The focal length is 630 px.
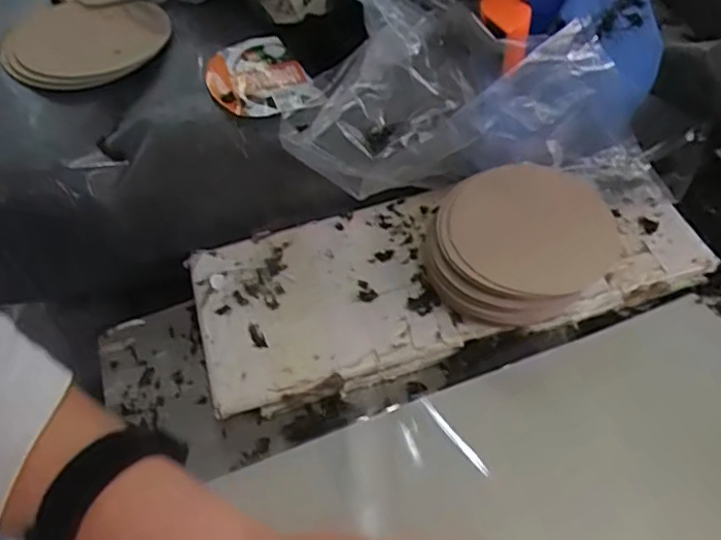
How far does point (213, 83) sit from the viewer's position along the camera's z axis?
1.999 ft

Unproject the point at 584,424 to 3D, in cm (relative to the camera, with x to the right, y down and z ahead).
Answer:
(17.0, 11.7, 47.9)

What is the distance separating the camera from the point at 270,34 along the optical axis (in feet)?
2.133

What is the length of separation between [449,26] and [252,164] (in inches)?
8.72

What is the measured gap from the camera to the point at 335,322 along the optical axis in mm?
544

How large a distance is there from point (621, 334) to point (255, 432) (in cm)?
31.2

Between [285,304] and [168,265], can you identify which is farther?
[168,265]

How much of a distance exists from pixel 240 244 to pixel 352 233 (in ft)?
0.357

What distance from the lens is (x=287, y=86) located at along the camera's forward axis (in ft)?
1.959

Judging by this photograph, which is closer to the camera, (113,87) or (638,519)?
(638,519)

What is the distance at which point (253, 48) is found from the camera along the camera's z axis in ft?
2.097

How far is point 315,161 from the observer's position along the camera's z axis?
0.580 metres

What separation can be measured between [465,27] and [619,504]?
41.6 centimetres

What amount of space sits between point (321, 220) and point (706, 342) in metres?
0.353

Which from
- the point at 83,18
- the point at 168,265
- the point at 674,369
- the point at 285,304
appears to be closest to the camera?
the point at 674,369

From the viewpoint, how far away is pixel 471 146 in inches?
22.04

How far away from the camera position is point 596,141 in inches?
22.93

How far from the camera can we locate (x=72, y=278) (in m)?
0.638

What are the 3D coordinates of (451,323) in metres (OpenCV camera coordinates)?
(0.078, 0.045, 0.539)

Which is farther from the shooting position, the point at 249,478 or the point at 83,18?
the point at 83,18

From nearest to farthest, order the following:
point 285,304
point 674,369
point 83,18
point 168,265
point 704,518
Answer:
point 704,518 < point 674,369 < point 285,304 < point 168,265 < point 83,18

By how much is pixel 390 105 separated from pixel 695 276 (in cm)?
31.2

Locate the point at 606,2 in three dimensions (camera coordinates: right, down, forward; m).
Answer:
(0.239, -0.260, 0.615)
